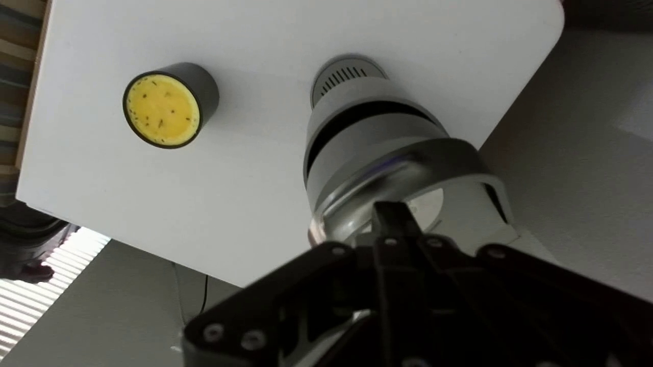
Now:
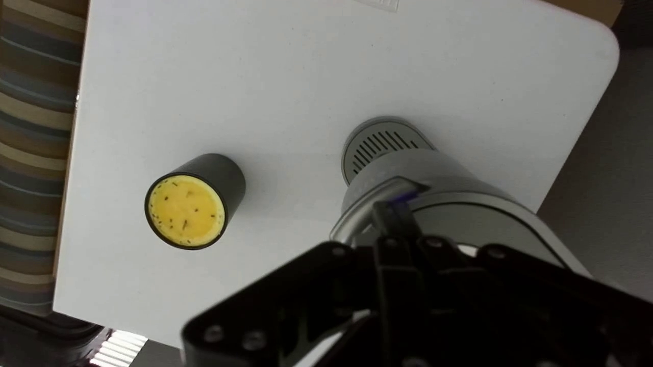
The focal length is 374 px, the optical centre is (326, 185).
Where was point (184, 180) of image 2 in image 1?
[164, 80]
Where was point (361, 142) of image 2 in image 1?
[330, 75]
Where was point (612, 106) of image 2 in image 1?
[557, 78]
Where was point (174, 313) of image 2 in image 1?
[138, 214]
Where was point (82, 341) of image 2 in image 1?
[37, 241]
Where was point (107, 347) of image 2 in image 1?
[59, 253]
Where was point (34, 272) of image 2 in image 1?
out of view
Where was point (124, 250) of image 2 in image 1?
[93, 147]
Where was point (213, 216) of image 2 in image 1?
[188, 119]
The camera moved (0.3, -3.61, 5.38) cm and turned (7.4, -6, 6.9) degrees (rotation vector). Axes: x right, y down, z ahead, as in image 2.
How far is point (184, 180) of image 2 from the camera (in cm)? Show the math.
Match in image 1: (164, 80)
Lens distortion: small
Corrected for the turn = (164, 80) rotated by (-7.4, 6, -6.9) degrees = (204, 150)
Disparity in y = 150 - 180 = -30 px
Pixels from centre = 150 - 185 = -35 px
Depth = (focal length × move down - pixels from centre × move ahead) / disparity = (374 × (-3.61) - (-35) × 5.38) / (-30) = (-1350.14 - (-188.3)) / (-30) = -1161.84 / (-30) = 38.7 cm
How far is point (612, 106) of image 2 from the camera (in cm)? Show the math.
Match in image 1: (557, 78)
Lens distortion: small
Corrected for the turn = (557, 78) rotated by (-7.4, 6, -6.9) degrees = (593, 93)
Disparity in x = 593 - 612 = -19 px
Pixels from centre = 593 - 326 = 267 px
Depth = (focal length × move right - pixels from centre × move ahead) / disparity = (374 × 0.3 - 267 × 5.38) / (-19) = (112.2 - 1436.46) / (-19) = -1324.26 / (-19) = 69.7 cm
